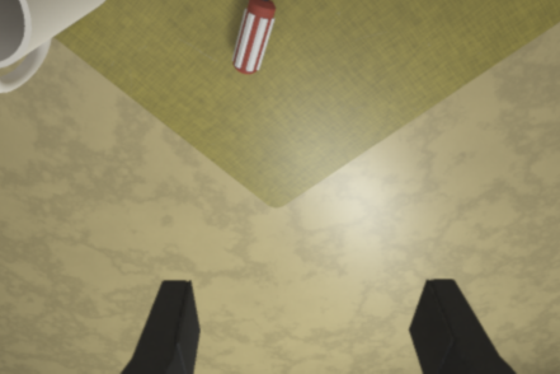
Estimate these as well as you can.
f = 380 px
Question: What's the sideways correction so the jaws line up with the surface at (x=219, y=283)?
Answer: 7.6 centimetres to the left.

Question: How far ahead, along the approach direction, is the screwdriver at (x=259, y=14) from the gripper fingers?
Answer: Around 20.8 centimetres.

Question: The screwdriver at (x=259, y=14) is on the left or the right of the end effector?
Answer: Left.

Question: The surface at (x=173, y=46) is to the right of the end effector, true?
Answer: No.

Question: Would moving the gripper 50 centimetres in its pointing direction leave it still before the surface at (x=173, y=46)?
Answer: No.

